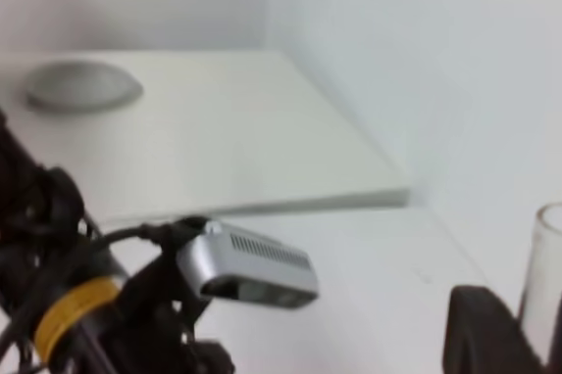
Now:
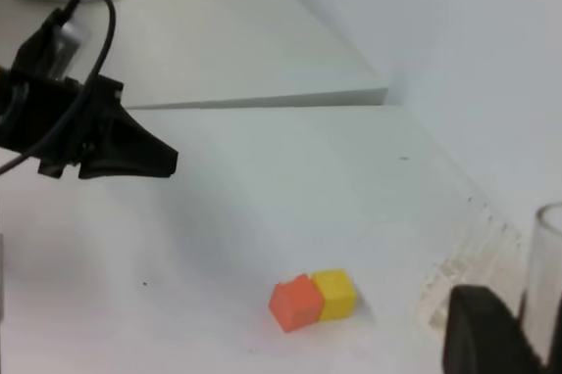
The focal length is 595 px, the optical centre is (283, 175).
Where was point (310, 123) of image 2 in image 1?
[313, 233]
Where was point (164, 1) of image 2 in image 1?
[176, 105]
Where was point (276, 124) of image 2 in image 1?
[272, 235]
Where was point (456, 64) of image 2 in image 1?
[478, 162]
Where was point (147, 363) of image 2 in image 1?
out of view
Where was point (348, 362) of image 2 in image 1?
out of view
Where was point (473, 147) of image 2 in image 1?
[503, 259]
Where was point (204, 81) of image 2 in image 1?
[201, 189]
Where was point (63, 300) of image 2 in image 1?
out of view
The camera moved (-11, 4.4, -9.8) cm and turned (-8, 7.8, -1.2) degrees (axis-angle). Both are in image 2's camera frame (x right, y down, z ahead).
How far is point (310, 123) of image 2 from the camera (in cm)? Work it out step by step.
In image 1: (313, 233)
Lens distortion: small
With the camera's turn undone = (313, 233) rotated by (8, -7.8, 1.2) degrees = (231, 149)
Parallax in x = 231 - 310 = -79 px
Pixels from centre = 231 - 283 = -52 px
Depth = (focal length * move right - pixels from centre * move ahead) / parallax = (595 * (-11) - (-52) * (-9.8)) / (-79) = (-6545 - 509.6) / (-79) = -7054.6 / (-79) = 89.3 cm
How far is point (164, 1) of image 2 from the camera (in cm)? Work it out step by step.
In image 1: (176, 105)
Lens distortion: small
With the camera's turn undone = (176, 105) rotated by (8, -7.8, 1.2) degrees = (88, 11)
Parallax in x = 88 - 164 = -76 px
Pixels from centre = 88 - 283 = -195 px
Depth = (focal length * move right - pixels from centre * move ahead) / parallax = (595 * (-11) - (-195) * (-9.8)) / (-76) = (-6545 - 1911) / (-76) = -8456 / (-76) = 111.3 cm
